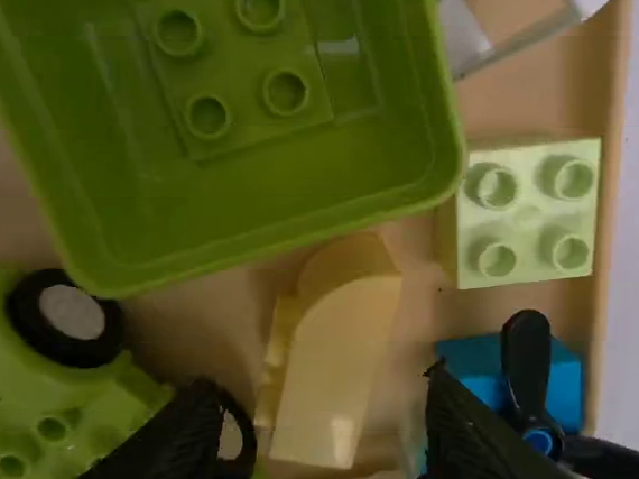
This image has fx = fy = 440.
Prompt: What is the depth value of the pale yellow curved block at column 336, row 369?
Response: The camera is 9.2 centimetres from the pale yellow curved block at column 336, row 369.

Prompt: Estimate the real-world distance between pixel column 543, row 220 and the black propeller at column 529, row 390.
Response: About 4.0 centimetres apart.

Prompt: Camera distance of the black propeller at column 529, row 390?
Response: 10.2 centimetres.

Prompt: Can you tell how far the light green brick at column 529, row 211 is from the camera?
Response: Depth: 9.6 centimetres.

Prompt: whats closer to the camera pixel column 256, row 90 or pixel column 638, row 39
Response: Should be pixel column 256, row 90.

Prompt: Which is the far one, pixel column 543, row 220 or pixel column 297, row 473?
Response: Pixel column 297, row 473 is further away.

